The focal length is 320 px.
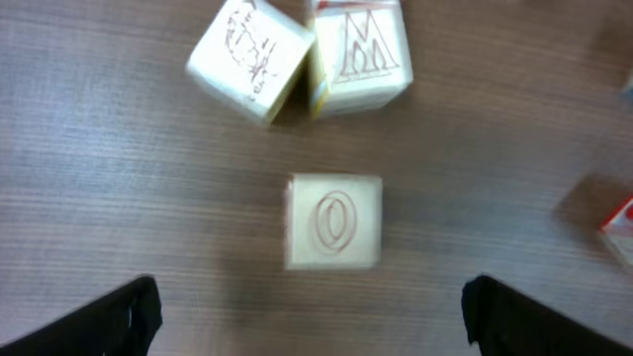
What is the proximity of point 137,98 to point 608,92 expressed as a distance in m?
0.23

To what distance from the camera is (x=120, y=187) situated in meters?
0.13

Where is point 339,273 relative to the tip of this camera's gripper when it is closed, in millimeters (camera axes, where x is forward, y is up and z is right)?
(49, -9, 11)

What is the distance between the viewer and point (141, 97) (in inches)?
5.36

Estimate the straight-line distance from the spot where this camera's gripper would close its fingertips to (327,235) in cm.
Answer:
2.1

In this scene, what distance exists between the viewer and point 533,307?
0.07 meters

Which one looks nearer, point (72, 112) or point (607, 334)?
point (72, 112)

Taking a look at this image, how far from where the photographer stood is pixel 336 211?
0.362 feet

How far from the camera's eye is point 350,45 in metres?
0.12

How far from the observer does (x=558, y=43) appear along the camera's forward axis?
6.44 inches

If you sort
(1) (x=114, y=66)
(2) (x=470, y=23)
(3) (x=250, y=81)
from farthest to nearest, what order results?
(2) (x=470, y=23)
(1) (x=114, y=66)
(3) (x=250, y=81)

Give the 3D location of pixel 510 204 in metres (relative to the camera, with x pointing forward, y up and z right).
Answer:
(0.156, -0.012, 0.095)

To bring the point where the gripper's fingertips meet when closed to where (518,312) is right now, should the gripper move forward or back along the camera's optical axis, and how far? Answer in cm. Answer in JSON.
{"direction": "back", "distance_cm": 2.2}

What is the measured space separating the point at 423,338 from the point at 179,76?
16.1 centimetres

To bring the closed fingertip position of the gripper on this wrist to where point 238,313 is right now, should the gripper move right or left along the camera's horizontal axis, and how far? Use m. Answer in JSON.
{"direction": "left", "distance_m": 0.033}

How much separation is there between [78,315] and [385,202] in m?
0.12

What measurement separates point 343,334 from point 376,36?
4.94 inches

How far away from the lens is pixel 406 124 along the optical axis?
5.94 inches

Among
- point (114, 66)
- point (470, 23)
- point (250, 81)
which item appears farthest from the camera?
point (470, 23)

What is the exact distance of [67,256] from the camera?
130 millimetres

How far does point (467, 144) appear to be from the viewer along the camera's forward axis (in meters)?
0.15

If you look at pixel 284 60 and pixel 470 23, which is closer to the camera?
pixel 284 60

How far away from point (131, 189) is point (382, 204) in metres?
0.11

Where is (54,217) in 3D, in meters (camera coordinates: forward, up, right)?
(0.130, -0.016, -0.107)

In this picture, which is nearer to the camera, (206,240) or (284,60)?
(284,60)

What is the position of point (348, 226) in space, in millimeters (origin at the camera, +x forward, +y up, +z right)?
(111, -17, 11)

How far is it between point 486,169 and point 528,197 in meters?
0.03
